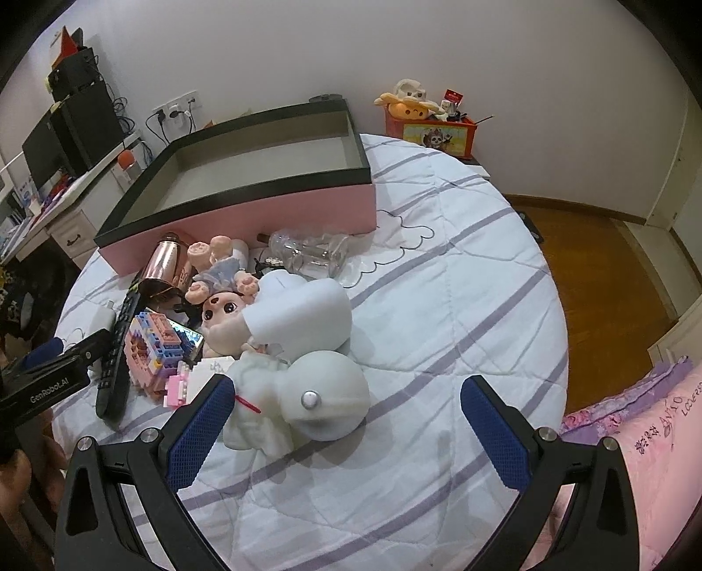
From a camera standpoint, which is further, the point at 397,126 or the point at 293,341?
the point at 397,126

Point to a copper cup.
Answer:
(164, 272)

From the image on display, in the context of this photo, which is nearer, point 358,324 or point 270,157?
point 358,324

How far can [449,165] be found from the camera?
0.272 meters

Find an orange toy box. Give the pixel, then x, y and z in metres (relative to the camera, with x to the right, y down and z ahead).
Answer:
(427, 129), at (0.291, -0.610, 0.795)

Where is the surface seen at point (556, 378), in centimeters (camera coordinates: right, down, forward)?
(13.9, 5.1, 13.2)

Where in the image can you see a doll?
(224, 307)

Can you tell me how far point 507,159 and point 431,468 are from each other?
1.510 meters

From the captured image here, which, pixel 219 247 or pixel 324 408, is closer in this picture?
pixel 324 408

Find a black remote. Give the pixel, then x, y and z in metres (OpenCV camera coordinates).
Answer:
(118, 352), at (-0.174, 0.039, 0.150)

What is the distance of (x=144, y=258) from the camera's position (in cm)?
20.8

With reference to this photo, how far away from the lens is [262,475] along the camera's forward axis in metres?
0.119

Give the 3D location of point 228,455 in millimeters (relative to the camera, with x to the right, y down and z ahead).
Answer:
(-67, 88, 125)

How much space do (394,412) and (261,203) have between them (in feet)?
0.543

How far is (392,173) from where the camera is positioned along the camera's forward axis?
267 millimetres

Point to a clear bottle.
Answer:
(312, 257)

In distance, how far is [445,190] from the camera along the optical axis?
242mm

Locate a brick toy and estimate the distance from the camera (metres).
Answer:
(151,346), 0.135 metres

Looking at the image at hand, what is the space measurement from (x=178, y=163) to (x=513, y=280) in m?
0.467

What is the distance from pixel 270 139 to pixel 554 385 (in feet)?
1.428

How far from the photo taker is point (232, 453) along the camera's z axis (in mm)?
127

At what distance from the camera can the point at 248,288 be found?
0.516 ft

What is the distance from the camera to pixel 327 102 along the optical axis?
303 millimetres
